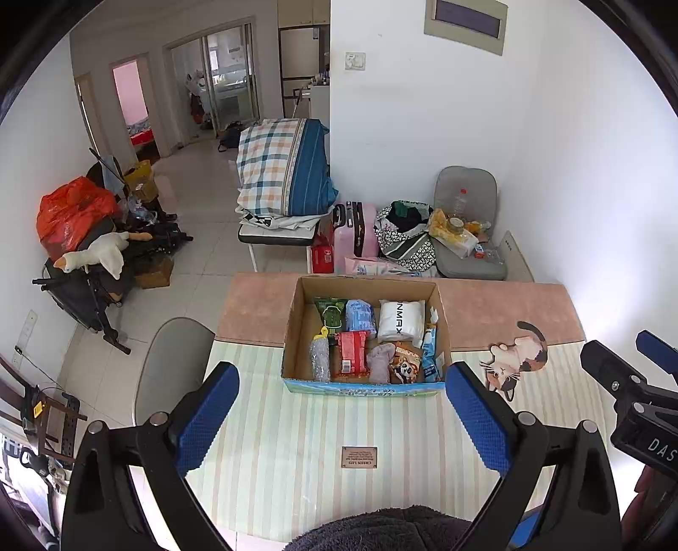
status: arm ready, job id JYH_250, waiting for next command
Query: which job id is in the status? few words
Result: Job id JYH_250
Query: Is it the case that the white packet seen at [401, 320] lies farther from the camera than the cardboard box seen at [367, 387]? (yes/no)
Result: Yes.
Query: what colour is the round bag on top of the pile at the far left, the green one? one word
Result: Red
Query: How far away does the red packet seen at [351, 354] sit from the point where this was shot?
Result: 54.9 centimetres.
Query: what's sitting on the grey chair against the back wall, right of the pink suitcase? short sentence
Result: It's a plastic bottle along with some bags or packages.
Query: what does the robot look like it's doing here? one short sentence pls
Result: It seems to be packing or picking items from an open box on the table.
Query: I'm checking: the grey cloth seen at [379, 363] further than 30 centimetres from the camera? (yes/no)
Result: Yes.
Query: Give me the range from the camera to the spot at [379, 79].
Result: 86.2 centimetres.
